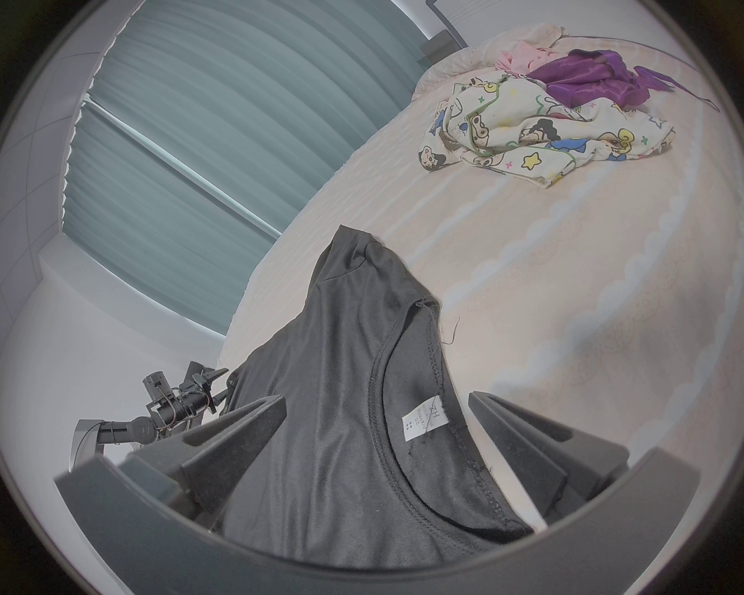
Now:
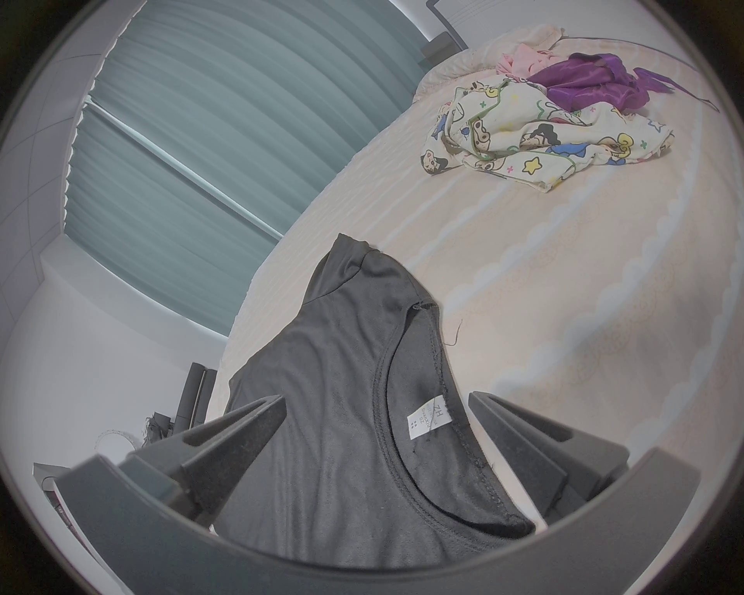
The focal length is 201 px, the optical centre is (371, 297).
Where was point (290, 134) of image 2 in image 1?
[288, 132]
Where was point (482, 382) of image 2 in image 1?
[479, 383]
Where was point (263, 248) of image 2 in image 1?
[261, 247]
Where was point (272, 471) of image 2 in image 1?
[268, 471]
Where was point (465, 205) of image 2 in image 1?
[464, 201]
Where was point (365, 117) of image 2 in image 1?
[364, 116]
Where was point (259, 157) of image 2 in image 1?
[257, 155]
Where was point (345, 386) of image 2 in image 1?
[340, 386]
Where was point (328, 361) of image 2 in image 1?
[324, 359]
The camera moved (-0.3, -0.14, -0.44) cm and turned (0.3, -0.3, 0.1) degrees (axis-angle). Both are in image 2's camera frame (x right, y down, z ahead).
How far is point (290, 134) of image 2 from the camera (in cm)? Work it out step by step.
Same point in image 1: (288, 132)
Lens distortion: too large to triangulate
Depth by eye ≈ 102.6 cm
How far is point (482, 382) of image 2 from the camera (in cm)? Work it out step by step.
Same point in image 1: (479, 383)
Lens distortion: too large to triangulate
Depth by eye ≈ 11.7 cm
